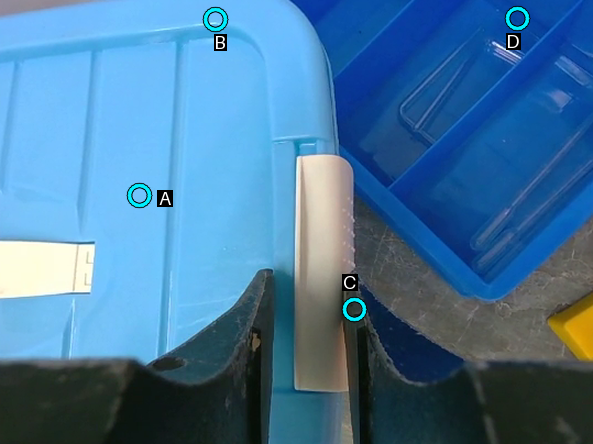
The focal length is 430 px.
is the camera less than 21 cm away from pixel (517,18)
No
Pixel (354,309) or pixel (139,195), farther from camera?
Pixel (139,195)
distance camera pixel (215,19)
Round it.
~17 cm
